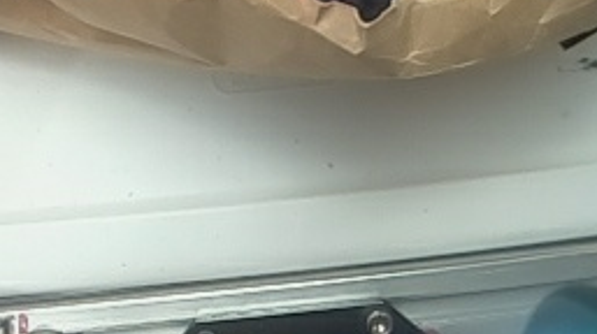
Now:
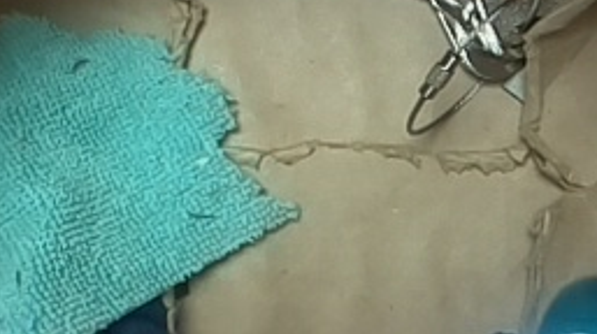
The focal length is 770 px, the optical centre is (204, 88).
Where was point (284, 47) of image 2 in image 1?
out of view
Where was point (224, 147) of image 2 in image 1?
out of view
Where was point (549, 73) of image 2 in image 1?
out of view
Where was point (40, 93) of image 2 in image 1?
out of view
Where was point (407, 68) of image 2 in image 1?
out of view
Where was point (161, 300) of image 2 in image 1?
out of view
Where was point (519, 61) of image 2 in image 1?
out of view
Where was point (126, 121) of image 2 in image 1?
out of view
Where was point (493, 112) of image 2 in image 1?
out of view
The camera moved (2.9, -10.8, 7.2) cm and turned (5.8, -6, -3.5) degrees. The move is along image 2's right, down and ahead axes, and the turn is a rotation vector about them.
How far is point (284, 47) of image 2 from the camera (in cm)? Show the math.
In image 1: out of view, so can't triangulate
Estimated depth ≈ 22.9 cm
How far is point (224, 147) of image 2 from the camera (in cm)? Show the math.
In image 1: out of view, so can't triangulate
Estimated depth ≈ 22.4 cm
